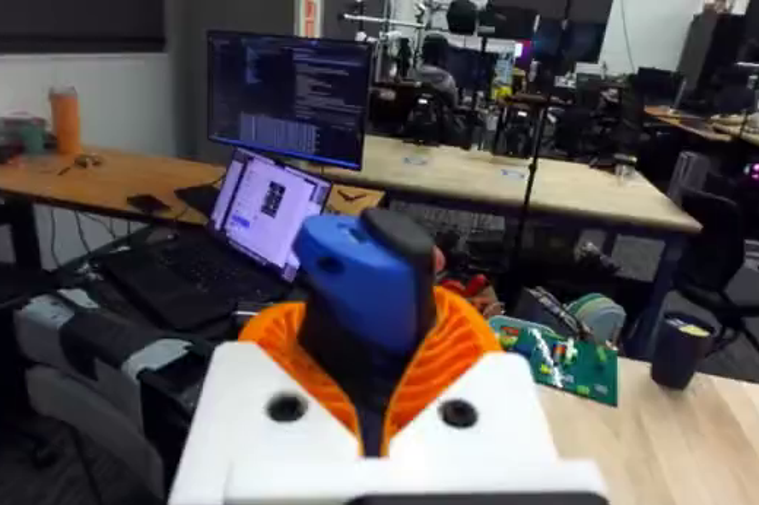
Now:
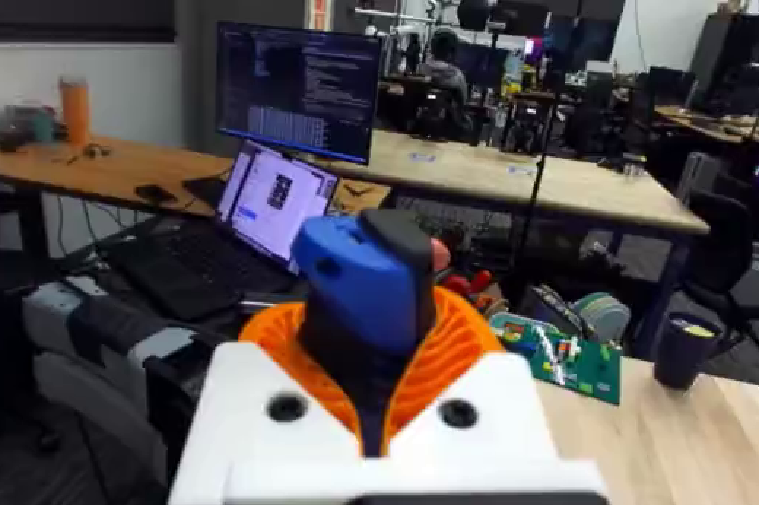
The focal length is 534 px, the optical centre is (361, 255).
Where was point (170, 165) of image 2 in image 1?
[162, 174]
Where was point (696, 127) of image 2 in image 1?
[686, 127]
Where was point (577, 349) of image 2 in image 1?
[573, 351]
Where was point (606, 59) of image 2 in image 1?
[595, 60]
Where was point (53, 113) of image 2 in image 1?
[43, 124]
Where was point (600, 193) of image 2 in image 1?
[592, 194]
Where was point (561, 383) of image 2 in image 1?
[558, 385]
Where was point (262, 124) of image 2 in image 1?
[253, 132]
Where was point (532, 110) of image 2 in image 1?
[522, 112]
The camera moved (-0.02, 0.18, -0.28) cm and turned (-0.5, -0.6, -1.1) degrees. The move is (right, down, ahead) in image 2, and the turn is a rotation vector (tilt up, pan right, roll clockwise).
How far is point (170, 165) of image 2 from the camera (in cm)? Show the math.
In image 1: (162, 174)
Lens distortion: small
With the camera's turn undone = (162, 174) rotated by (0.5, 0.6, 1.1) degrees = (170, 166)
Parallax in y = 166 - 165 = 1 px, too small to triangulate
Depth ≈ 200.0 cm
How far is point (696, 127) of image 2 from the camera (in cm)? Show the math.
In image 1: (686, 127)
Lens distortion: small
With the camera's turn undone = (686, 127) rotated by (0.5, 0.6, 1.1) degrees = (697, 128)
Parallax in x = 697 - 696 = 1 px, too small to triangulate
Depth ≈ 417.0 cm
